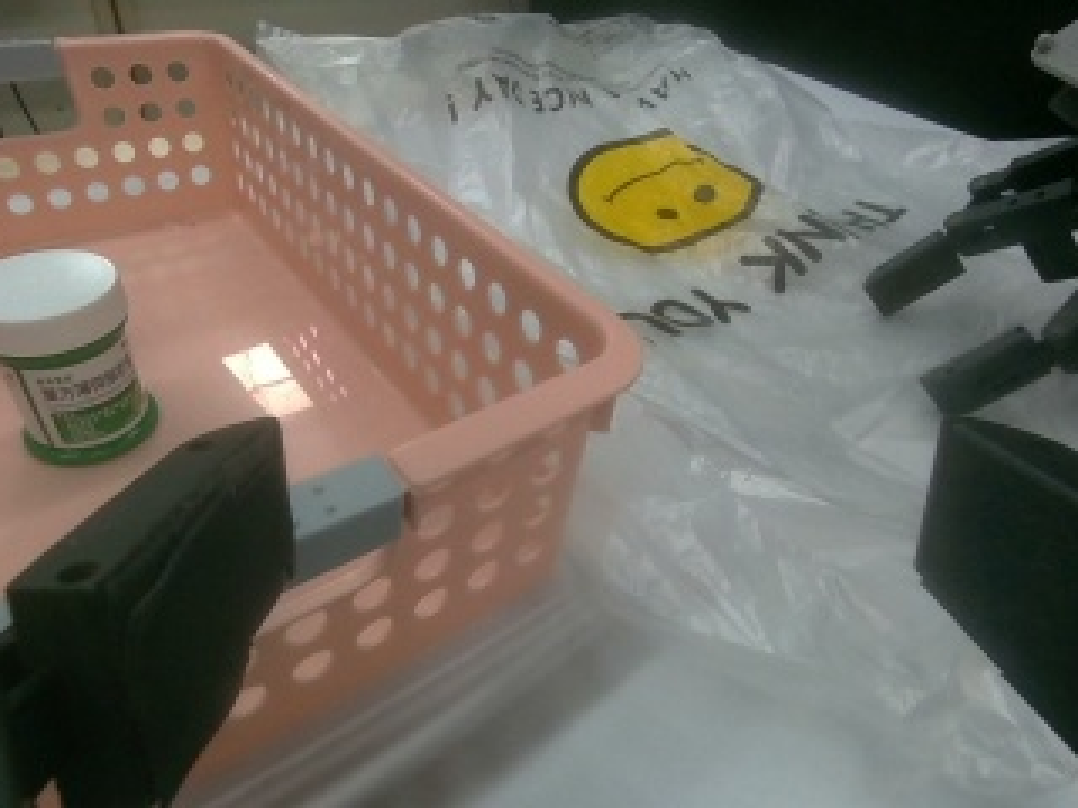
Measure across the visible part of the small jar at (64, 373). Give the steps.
Physical span ≈ 6.4 cm
Endpoints: (25, 255), (93, 459)
Apparent span = sqrt((93 - 25)^2 + (459 - 255)^2) = 215 px
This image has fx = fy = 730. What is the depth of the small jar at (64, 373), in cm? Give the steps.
Depth = focal length * physical span / apparent span = 730 * 6.4 / 215 = 21.7 cm
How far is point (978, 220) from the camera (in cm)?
29.9
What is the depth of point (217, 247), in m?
0.335
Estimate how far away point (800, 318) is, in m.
0.333
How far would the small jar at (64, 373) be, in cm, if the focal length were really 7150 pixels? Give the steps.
Depth = focal length * physical span / apparent span = 7150 * 6.4 / 215 = 212.8 cm
